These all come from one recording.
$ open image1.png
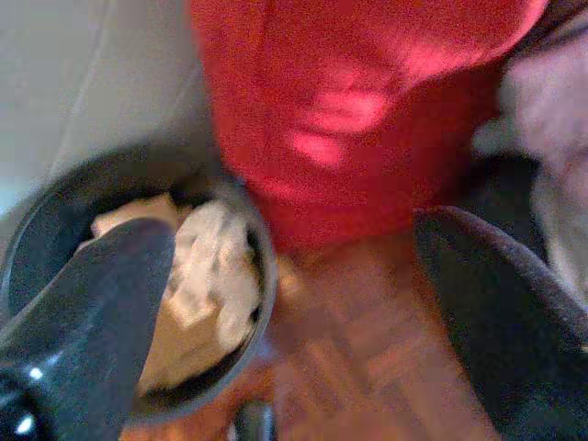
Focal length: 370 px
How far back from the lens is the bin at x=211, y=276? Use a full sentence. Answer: Seen from the camera, the bin at x=211, y=276 lies at a depth of 55.1 cm.
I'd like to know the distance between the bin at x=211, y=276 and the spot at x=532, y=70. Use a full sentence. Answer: The direct distance between the bin at x=211, y=276 and the spot at x=532, y=70 works out to 45.3 cm.
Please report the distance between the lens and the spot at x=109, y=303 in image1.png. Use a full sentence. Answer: The z-distance from the camera to the spot at x=109, y=303 in image1.png is 6.5 cm.
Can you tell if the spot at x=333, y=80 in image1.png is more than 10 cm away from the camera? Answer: Yes.
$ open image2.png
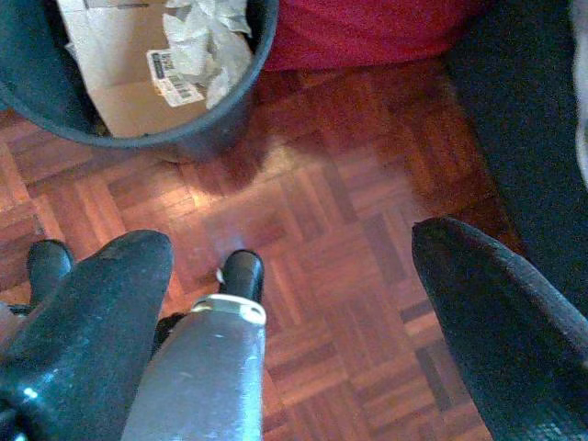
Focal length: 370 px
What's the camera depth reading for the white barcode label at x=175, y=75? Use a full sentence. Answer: The distance between the lens and the white barcode label at x=175, y=75 is 49.3 cm.
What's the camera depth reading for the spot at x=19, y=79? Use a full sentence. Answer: The spot at x=19, y=79 lies at roughly 37.1 cm from the camera.
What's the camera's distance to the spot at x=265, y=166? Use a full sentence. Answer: From where the picture was taken, the spot at x=265, y=166 is about 63.8 cm away.
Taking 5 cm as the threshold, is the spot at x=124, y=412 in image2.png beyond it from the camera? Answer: Yes.
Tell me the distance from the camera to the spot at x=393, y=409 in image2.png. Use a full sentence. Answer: The spot at x=393, y=409 in image2.png is at a depth of 67.2 cm.
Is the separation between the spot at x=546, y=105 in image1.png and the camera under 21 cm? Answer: No.
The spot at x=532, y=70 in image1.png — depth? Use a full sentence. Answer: The depth of the spot at x=532, y=70 in image1.png is 31.1 cm.
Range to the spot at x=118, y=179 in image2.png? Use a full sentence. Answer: The photo places the spot at x=118, y=179 in image2.png at a depth of 62.5 cm.
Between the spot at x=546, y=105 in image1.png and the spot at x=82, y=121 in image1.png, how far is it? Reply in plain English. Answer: Straight-line distance, the spot at x=82, y=121 in image1.png to the spot at x=546, y=105 in image1.png: 44.4 cm.
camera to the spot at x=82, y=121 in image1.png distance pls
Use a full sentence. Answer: The estimated depth of the spot at x=82, y=121 in image1.png from the camera is 37.8 cm.
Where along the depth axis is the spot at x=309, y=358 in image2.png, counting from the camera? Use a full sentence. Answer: The camera depth at the spot at x=309, y=358 in image2.png is 65.6 cm.
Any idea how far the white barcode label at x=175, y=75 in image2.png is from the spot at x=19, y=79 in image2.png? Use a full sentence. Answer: Measured in 3D, the distance from the white barcode label at x=175, y=75 in image2.png to the spot at x=19, y=79 in image2.png is 17.5 cm.
